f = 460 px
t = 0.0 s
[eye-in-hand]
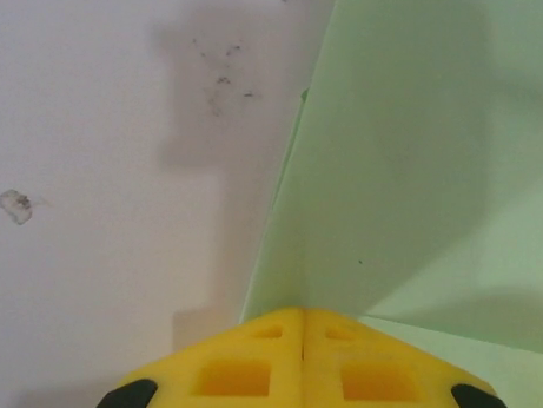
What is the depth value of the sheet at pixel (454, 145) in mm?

98 mm

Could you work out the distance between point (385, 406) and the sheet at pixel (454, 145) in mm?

60 mm

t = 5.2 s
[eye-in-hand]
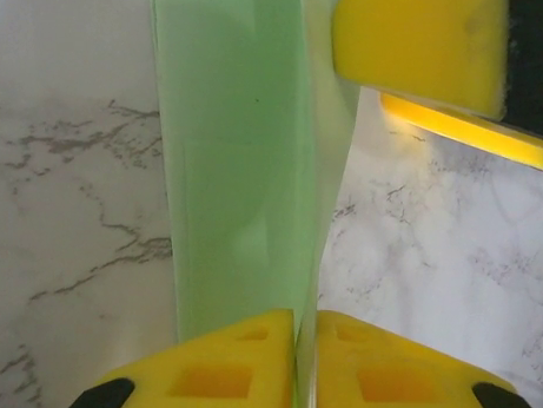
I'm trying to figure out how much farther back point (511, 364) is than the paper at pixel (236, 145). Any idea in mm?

125 mm

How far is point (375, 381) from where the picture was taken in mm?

70 mm

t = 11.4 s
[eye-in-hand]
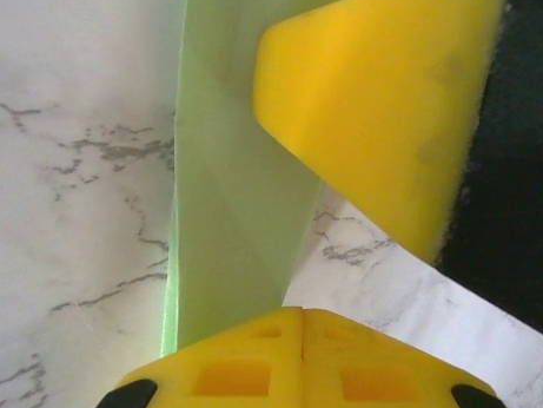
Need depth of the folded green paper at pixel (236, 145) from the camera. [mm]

81 mm

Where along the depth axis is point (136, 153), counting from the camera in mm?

71 mm

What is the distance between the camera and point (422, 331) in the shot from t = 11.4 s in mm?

147 mm

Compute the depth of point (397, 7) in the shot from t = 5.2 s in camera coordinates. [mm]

72 mm

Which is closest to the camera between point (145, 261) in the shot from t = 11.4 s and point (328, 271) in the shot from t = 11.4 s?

point (145, 261) in the shot from t = 11.4 s

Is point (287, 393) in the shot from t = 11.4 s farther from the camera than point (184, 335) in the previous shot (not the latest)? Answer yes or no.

no

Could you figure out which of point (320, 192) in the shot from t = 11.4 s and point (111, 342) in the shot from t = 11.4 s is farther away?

point (320, 192) in the shot from t = 11.4 s

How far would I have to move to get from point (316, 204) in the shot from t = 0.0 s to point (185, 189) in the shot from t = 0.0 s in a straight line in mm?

26 mm

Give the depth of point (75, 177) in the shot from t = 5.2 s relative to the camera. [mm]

77 mm

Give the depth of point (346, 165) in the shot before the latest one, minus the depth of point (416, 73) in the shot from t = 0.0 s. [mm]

39 mm

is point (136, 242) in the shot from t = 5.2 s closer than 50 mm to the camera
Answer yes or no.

no

